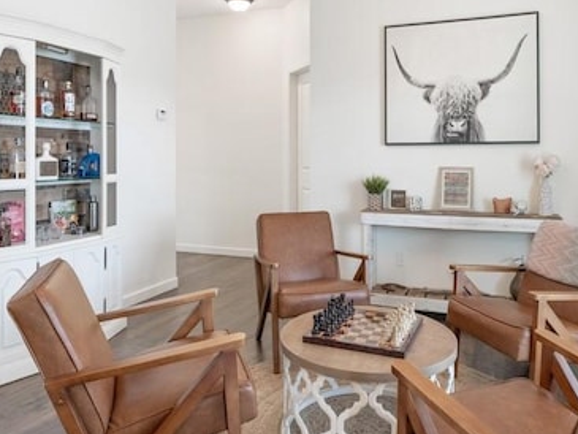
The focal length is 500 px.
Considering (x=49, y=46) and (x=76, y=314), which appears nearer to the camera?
(x=76, y=314)

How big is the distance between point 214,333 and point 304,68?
388 cm

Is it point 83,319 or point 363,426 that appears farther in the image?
point 363,426

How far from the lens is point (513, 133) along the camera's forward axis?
3627mm

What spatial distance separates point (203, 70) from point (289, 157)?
1620mm

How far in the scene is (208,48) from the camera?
20.3ft

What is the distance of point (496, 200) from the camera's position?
12.0 ft

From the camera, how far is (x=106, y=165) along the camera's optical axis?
3.67 meters

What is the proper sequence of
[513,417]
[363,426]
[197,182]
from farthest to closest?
1. [197,182]
2. [363,426]
3. [513,417]

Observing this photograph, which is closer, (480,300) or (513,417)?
(513,417)

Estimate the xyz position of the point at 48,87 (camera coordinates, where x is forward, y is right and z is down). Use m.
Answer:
(3.19, -1.50, -0.82)

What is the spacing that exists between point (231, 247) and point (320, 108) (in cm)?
259

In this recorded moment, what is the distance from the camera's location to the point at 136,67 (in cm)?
423

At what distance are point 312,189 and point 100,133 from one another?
176cm

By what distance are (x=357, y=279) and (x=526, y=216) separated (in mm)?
1314

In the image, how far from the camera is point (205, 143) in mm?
6354

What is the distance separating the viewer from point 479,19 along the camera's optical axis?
364cm

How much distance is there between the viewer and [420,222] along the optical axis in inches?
147

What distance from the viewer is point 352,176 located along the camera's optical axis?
4.26 metres

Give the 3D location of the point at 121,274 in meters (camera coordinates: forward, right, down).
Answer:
(3.89, -1.23, 0.41)

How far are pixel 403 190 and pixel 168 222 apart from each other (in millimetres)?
2171

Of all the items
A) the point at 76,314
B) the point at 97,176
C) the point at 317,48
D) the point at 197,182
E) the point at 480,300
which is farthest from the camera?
the point at 197,182

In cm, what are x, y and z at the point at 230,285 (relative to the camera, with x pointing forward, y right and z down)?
(488, -54, 63)
